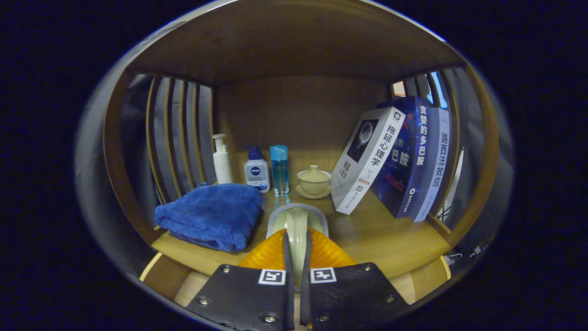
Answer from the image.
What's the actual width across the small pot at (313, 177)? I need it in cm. 7.7 centimeters
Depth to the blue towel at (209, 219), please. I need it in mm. 179 millimeters
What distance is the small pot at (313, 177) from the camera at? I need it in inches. 13.1 inches
